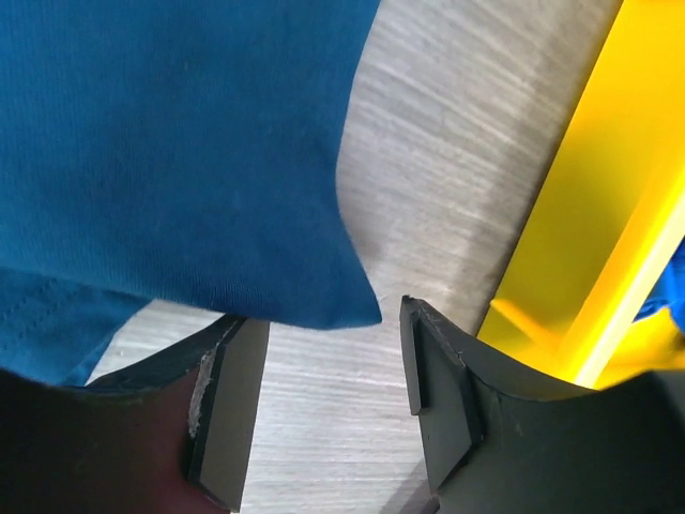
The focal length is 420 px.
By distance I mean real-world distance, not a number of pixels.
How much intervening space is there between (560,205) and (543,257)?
22mm

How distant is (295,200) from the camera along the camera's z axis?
0.427ft

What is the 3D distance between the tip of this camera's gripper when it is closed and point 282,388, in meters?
0.06

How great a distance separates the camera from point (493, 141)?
0.16 metres

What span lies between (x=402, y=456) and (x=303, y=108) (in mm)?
197

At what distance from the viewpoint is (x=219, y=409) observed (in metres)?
0.09

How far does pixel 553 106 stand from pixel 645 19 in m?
0.04

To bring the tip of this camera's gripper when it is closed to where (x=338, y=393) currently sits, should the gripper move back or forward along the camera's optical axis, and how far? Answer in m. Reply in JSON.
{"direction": "forward", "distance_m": 0.046}

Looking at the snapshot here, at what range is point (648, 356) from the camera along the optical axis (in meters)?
0.28

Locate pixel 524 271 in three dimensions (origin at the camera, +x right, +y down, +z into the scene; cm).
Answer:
(7.9, 0.6, 18.3)

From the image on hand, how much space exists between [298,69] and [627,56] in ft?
0.39

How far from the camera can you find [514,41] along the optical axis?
0.486 ft

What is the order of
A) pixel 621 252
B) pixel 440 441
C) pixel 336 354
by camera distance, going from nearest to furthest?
pixel 440 441 → pixel 621 252 → pixel 336 354

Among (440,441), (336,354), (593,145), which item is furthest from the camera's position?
(336,354)

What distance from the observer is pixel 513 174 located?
0.17m

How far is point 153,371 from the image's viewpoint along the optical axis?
0.263 feet

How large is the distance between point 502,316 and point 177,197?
15.0 cm

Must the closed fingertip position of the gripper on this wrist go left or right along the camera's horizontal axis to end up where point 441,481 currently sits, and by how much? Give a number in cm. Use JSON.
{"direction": "right", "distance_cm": 2.6}

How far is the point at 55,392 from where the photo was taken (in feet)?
0.14

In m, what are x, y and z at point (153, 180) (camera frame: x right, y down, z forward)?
(-0.044, -0.018, 0.097)

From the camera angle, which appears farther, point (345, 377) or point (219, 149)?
point (345, 377)

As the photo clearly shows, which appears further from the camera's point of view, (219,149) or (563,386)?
(219,149)

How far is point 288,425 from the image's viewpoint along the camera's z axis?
0.630 ft

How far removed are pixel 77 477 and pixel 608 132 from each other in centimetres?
17.9

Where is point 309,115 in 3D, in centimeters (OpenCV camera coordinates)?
(-1.0, -4.3, 12.8)

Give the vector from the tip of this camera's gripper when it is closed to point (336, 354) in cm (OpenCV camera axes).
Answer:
(-0.1, 2.5, 3.4)

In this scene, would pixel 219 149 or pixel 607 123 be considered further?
pixel 607 123
